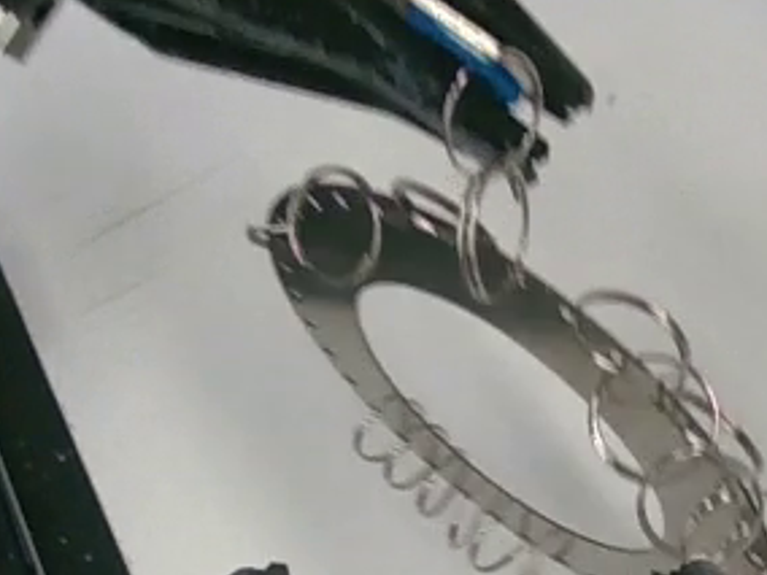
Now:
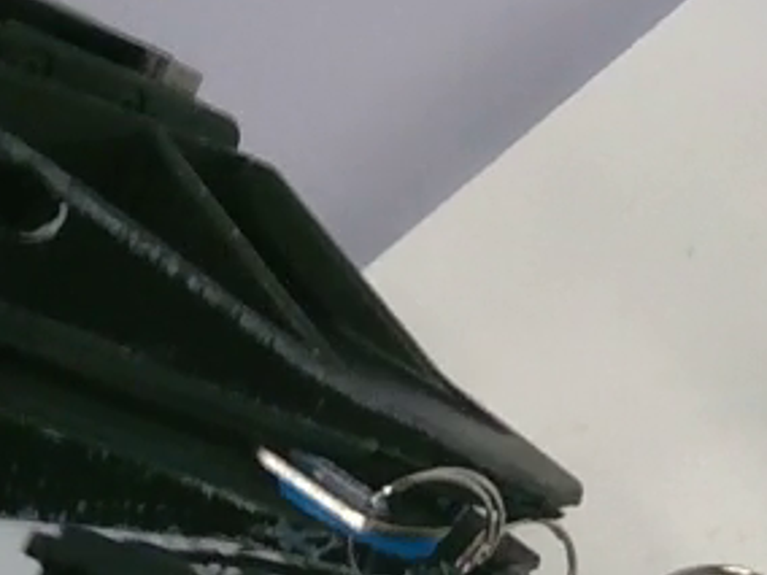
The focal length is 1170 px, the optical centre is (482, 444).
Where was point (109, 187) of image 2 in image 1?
out of view
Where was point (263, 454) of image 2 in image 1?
moved
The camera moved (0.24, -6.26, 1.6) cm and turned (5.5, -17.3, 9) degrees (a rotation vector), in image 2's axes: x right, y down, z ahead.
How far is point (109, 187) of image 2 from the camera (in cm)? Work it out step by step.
Match in image 1: out of view, so can't triangulate
Depth by eye ≈ 16.3 cm
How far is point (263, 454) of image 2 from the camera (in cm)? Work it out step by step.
Match in image 1: it moved, so can't triangulate
Depth by eye ≈ 14.7 cm
